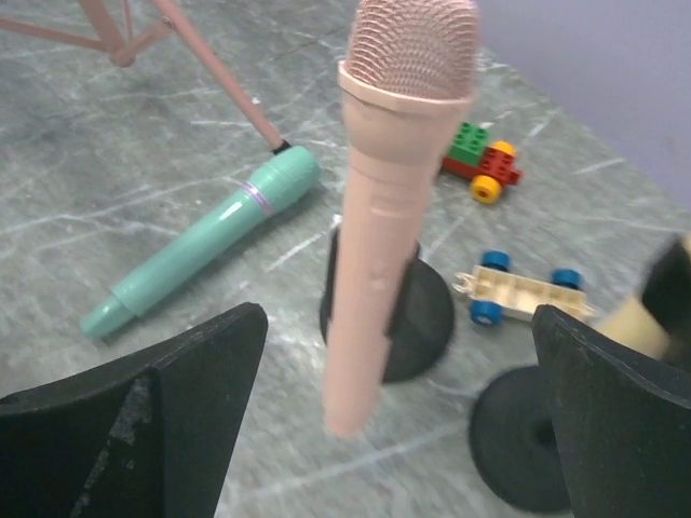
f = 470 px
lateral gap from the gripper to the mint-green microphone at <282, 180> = Left by 0.112 metres
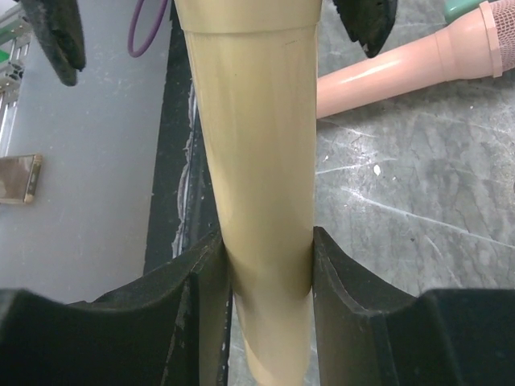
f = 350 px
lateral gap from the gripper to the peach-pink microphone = Right by 0.140 metres
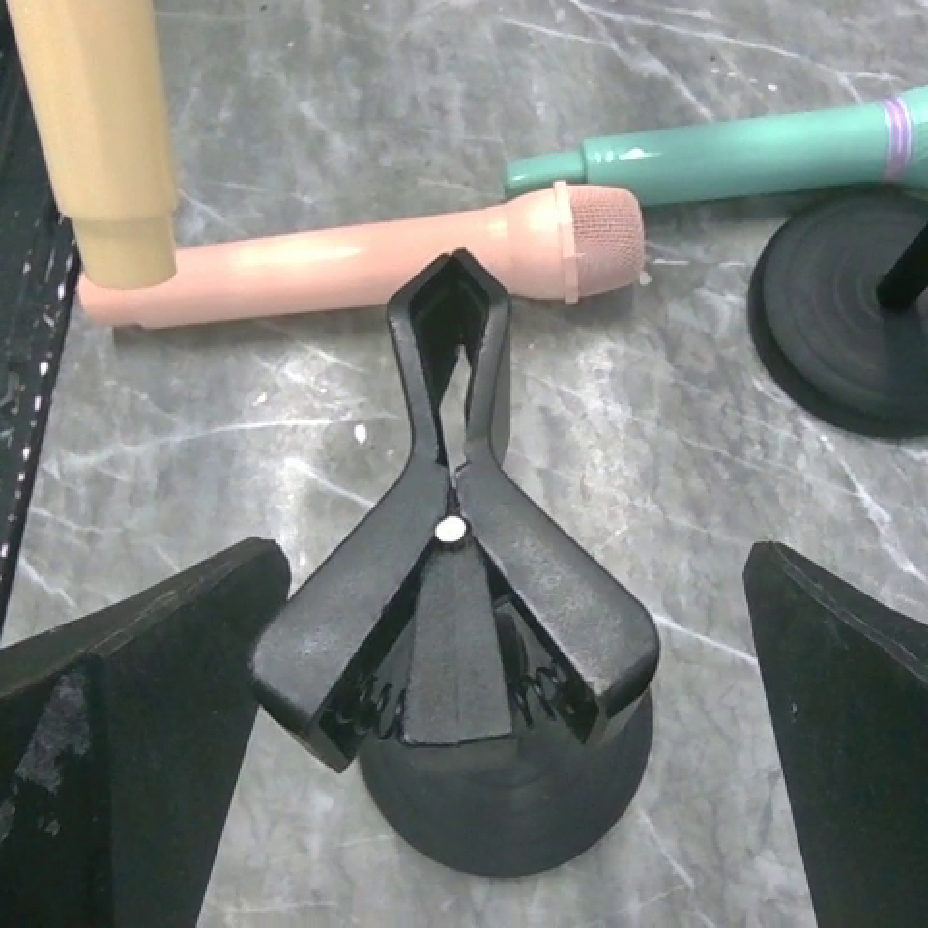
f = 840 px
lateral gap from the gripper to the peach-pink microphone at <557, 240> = Right by 0.011 metres
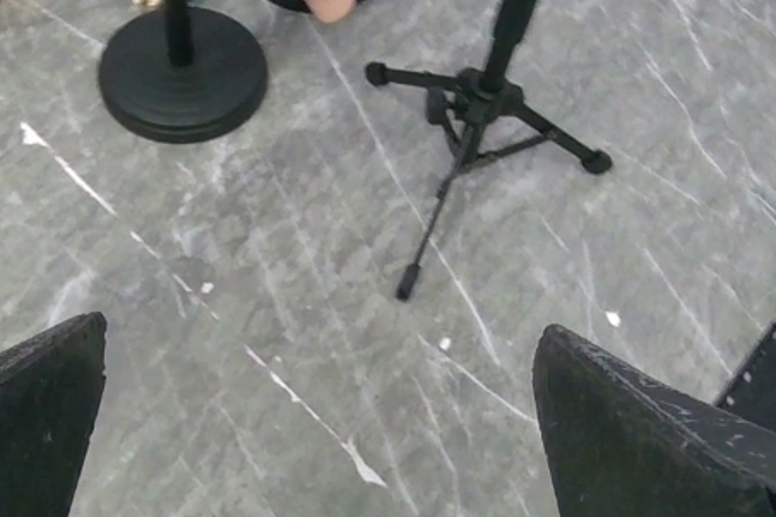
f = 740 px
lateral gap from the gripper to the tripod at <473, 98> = Right by 0.075 metres
